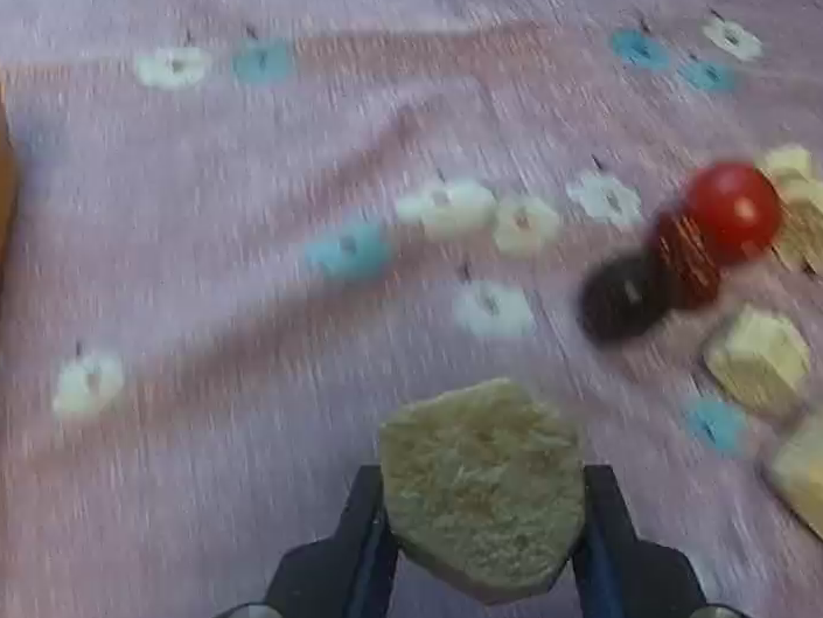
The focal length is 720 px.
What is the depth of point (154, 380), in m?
0.15
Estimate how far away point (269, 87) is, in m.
0.21
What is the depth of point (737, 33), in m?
0.28
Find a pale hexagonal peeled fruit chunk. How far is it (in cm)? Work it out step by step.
Pixel: (481, 467)
Edges: (471, 387), (500, 601)
Apparent size = √((500 - 471)² + (601 - 387)²) = 216 px
Actual size ≈ 3.1 cm
Depth = focal length × actual size / apparent size = 720 × 3.1 / 216 = 10.3 cm
